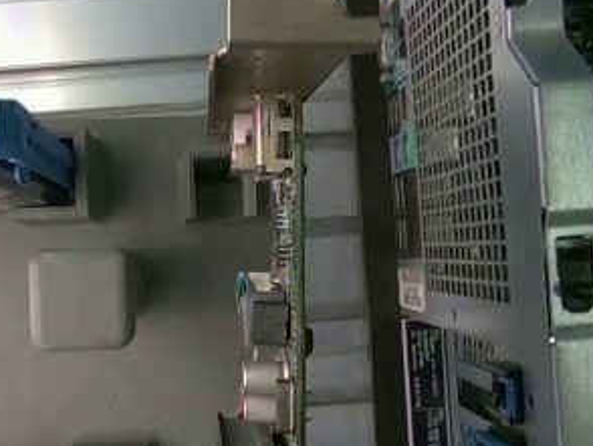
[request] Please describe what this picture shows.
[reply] The picture shows a close view of a circuit board standing on edge between a grey surface with moulded recesses and raised blocks on the left and a grey casing with a perforated grille on the right.
[request] Check whether the point at (460, 83) lies at a greater depth than pixel (214, 275).
[reply] no
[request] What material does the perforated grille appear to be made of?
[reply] Grey metal.
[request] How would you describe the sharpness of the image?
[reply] The image is somewhat soft and grainy, with fine details and small print difficult to make out.
[request] Which lies at the greater depth: pixel (67, 63) or pixel (472, 333)?
[reply] pixel (67, 63)
